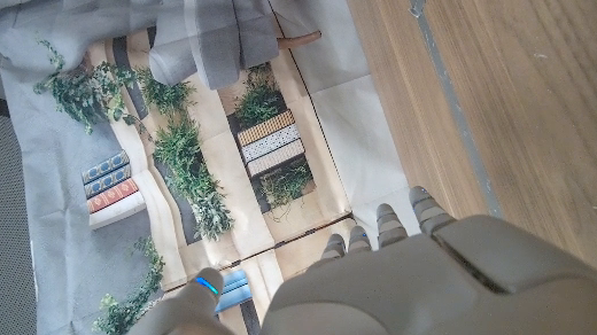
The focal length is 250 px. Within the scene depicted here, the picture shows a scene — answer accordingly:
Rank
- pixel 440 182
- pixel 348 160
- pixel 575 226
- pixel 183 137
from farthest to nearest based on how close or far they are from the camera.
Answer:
pixel 183 137 → pixel 348 160 → pixel 440 182 → pixel 575 226

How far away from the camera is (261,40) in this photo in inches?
23.59

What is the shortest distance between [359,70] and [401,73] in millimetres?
197

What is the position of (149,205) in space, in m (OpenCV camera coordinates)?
(-0.331, 0.082, 0.595)

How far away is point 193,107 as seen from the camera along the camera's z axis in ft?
1.886

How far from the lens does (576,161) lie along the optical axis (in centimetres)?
12.6

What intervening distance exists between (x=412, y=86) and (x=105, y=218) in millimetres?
691

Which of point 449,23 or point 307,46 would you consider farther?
point 307,46

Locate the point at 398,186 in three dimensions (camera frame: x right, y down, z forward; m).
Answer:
(0.201, 0.035, 0.490)

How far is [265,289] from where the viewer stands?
0.519 m

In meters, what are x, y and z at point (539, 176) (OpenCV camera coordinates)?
(0.157, 0.005, 0.154)

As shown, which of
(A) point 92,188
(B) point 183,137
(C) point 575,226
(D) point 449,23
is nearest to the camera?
(C) point 575,226

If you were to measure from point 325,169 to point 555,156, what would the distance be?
0.392 meters

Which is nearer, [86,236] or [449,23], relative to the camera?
[449,23]

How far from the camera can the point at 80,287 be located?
560 millimetres

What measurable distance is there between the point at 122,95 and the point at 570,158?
2.384ft

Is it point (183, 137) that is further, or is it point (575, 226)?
point (183, 137)

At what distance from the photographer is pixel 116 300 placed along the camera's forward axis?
543 mm

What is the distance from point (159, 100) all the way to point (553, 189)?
0.650 metres

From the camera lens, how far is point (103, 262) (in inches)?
22.55

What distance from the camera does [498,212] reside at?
209 millimetres

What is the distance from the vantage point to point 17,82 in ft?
2.271

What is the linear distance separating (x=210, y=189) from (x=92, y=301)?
1.066 feet
